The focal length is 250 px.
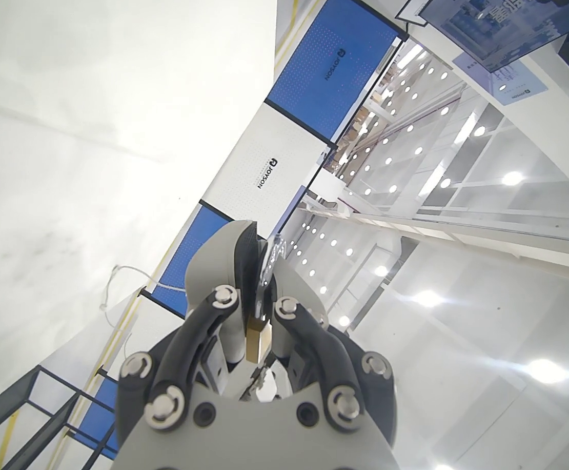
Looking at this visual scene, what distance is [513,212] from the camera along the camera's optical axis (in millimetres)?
4797

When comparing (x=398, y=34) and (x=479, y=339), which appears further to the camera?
(x=479, y=339)

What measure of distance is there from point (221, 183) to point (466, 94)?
5.925 metres

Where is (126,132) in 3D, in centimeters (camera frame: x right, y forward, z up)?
(-13.6, 20.0, 8.9)

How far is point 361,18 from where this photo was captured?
2.911 meters

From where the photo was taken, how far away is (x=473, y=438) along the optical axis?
4.369m

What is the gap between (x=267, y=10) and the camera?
0.992ft

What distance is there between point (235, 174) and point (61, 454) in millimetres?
6042

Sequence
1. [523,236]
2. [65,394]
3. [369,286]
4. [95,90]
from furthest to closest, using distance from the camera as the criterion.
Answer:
1. [369,286]
2. [523,236]
3. [65,394]
4. [95,90]

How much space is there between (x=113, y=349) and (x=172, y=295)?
4.360 feet

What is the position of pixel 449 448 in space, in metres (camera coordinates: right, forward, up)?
(3.293, 4.600, -4.195)

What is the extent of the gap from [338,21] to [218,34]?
11.797 ft

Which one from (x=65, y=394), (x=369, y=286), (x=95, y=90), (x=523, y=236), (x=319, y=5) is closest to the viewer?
(x=95, y=90)

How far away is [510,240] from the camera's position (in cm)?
462.8

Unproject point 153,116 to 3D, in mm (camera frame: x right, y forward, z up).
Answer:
(-123, 221, 113)

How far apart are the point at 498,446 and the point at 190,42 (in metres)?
6.563

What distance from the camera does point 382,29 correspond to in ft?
9.655

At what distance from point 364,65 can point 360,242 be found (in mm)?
5074

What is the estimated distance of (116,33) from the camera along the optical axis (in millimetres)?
135

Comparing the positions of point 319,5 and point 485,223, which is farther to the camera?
point 485,223

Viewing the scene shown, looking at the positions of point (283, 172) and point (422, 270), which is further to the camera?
point (422, 270)

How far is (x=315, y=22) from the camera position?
289.6 centimetres

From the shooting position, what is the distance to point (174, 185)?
1.256ft
